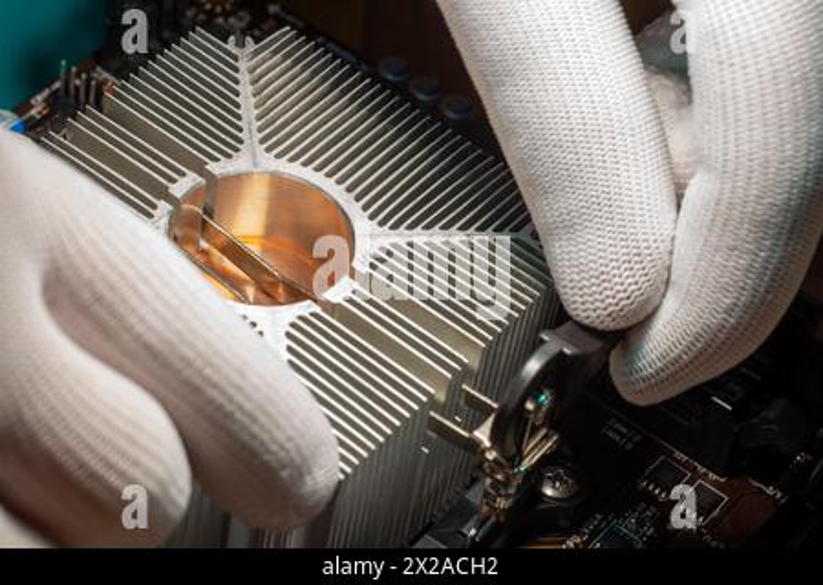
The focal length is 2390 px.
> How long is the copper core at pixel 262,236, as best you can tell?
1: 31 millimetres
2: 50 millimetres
1: 31 millimetres
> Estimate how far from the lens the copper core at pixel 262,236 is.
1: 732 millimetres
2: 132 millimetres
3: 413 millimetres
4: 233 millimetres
3: 413 millimetres
